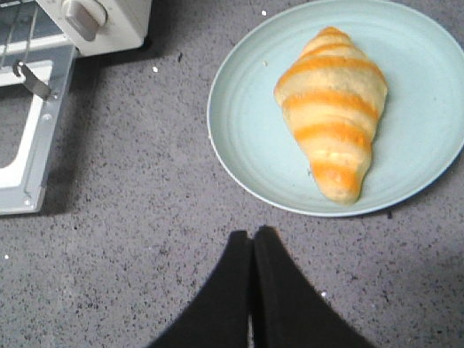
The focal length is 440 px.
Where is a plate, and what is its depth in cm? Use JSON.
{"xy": [425, 125], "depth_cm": 32.3}
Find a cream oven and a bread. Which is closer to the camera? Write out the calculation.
Cream oven: pixel (54, 1), depth ≈ 35.8 cm
Bread: pixel (330, 95), depth ≈ 30.5 cm
Comparison: 30.5 < 35.8
Closer: bread
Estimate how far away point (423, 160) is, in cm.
30.9
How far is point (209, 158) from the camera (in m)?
0.361
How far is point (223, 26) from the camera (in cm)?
43.4
